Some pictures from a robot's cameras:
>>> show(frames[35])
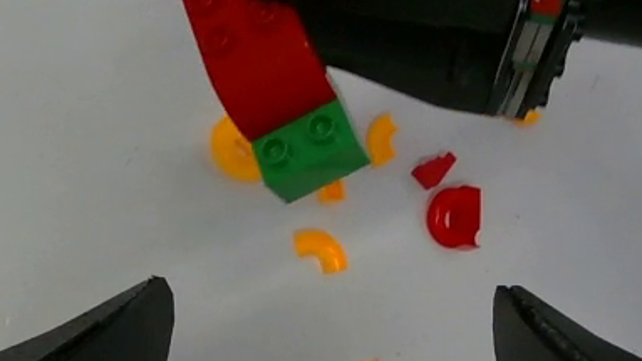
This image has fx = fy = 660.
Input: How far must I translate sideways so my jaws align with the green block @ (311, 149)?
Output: Estimate: 0.9cm to the left.
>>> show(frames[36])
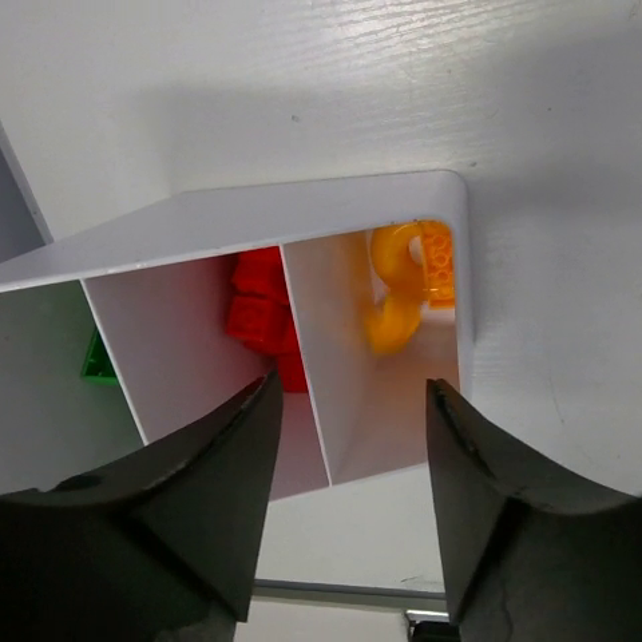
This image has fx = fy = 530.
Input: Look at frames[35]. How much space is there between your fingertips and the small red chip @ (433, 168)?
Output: It's 37.1cm.
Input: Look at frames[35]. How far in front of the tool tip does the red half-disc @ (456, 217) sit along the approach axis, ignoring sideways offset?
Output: The red half-disc @ (456, 217) is 24.2cm ahead.
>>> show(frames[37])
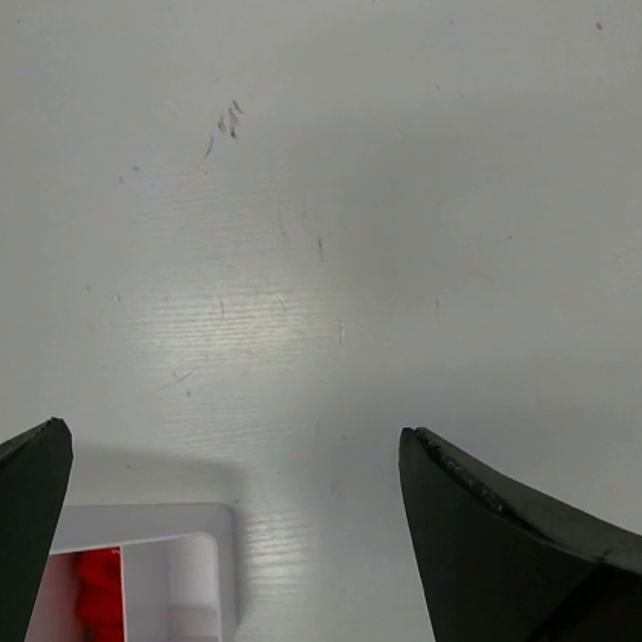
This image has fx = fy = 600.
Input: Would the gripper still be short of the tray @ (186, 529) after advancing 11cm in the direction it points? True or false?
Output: false
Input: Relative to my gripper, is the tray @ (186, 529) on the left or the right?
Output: My answer: left.
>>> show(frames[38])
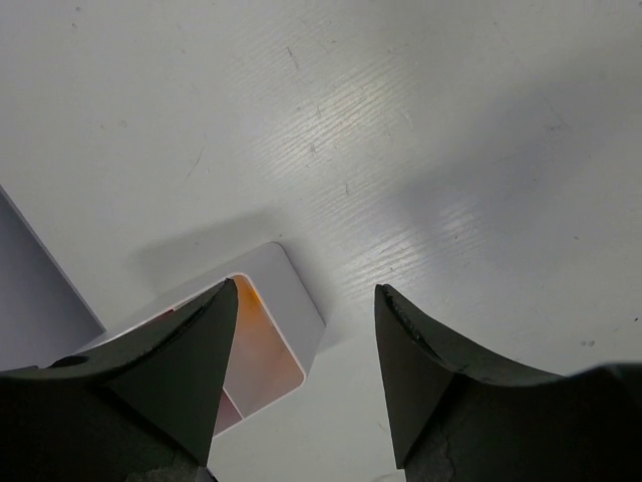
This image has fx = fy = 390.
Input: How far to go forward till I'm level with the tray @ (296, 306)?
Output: About 7.4cm, forward only.
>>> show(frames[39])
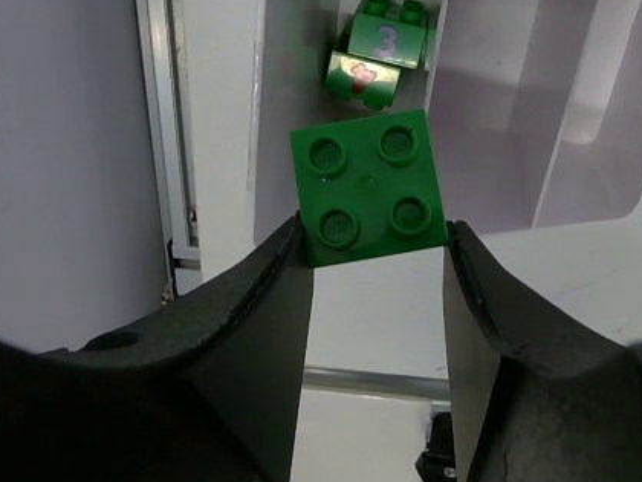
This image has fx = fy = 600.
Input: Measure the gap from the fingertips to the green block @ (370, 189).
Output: The fingertips are 1.9cm from the green block @ (370, 189).
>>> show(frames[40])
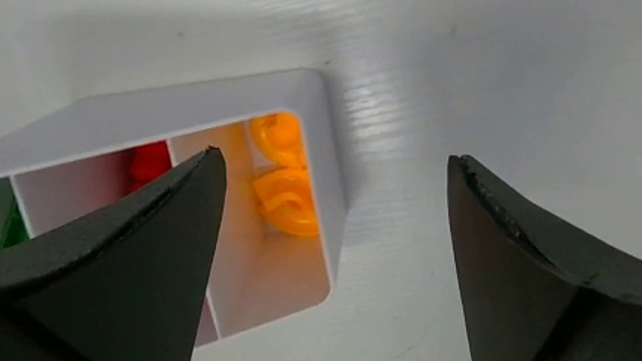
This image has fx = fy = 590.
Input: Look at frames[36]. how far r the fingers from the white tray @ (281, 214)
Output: 6.6cm in a straight line.
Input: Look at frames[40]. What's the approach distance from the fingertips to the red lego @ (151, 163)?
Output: Roughly 6.7cm ahead of the tips.
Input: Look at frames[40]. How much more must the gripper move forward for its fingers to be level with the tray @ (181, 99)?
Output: I'd say 9.4cm.
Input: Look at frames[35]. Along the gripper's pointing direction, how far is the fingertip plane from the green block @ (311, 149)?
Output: 6.0cm forward.
